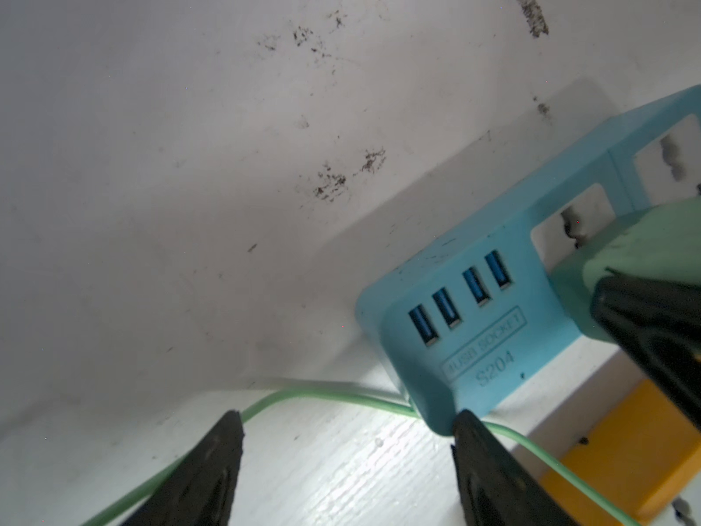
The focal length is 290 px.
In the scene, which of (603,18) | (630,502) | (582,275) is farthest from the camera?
(603,18)

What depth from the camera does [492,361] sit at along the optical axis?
101 mm

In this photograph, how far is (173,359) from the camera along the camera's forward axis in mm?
109

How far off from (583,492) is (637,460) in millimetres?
27

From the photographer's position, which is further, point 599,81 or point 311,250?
point 599,81

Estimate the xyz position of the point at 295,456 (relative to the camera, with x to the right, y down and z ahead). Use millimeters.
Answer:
(-22, 72, 119)

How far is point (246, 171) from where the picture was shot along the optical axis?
0.366 feet

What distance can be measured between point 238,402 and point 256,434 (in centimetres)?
1.4

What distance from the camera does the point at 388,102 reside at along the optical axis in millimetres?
121

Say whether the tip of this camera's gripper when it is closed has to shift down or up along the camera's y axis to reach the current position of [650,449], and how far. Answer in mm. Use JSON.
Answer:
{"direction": "down", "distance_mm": 24}

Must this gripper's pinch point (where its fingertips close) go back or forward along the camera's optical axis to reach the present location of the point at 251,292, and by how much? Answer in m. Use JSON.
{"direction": "forward", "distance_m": 0.017}

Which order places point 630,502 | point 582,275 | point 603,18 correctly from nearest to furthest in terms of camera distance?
point 582,275
point 630,502
point 603,18

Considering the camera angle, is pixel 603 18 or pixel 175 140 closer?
pixel 175 140

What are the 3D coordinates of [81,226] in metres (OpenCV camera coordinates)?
(-0.095, -0.012, 0.102)

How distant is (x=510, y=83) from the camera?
0.13 m

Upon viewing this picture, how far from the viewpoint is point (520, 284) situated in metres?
0.10

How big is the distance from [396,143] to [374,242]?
0.04 m

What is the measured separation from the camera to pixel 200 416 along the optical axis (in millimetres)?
112

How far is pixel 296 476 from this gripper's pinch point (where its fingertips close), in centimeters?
4.4

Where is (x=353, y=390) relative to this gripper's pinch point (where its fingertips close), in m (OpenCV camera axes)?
(0.003, 0.001, 0.027)

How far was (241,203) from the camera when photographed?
112mm

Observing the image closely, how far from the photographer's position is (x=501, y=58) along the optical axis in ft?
0.43

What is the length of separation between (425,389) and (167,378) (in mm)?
93

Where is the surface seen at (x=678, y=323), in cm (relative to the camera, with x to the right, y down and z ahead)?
(7.3, 1.3, 6.7)

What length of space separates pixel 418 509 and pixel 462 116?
160 mm

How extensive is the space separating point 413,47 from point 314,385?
0.14m
